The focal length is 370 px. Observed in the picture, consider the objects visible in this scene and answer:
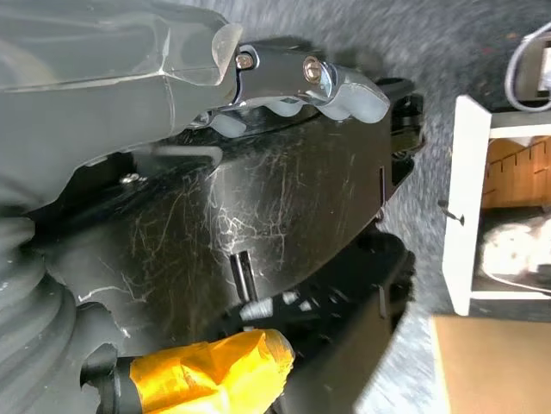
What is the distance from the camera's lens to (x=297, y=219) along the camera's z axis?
8.51 inches

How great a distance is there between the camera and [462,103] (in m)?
0.661

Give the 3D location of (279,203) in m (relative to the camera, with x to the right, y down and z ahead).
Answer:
(0.002, -0.002, 0.204)

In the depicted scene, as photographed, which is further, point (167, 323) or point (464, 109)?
point (464, 109)

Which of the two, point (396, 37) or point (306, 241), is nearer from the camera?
point (306, 241)

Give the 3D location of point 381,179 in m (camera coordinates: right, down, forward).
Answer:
(0.084, -0.021, 0.291)

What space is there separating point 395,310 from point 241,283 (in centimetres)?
24.0

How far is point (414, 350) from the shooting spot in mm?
1039

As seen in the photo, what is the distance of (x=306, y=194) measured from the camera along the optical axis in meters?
0.216

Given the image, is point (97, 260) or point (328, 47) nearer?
point (97, 260)

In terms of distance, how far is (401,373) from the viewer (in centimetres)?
109.6

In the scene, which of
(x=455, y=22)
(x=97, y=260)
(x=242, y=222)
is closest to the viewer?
(x=97, y=260)

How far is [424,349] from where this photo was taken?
1.029 m

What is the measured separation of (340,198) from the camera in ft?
0.795

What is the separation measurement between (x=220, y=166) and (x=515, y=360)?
2.903 ft

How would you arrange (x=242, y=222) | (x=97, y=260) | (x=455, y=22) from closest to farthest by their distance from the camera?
(x=97, y=260) < (x=242, y=222) < (x=455, y=22)

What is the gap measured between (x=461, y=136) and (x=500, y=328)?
0.503 m

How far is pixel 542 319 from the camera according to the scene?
874mm

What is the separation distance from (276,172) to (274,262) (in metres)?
0.053

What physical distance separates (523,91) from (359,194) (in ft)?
1.911

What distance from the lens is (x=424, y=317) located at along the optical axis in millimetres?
970

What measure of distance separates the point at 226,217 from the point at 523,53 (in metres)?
0.680

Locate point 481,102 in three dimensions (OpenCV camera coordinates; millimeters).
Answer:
(383, -194, 678)
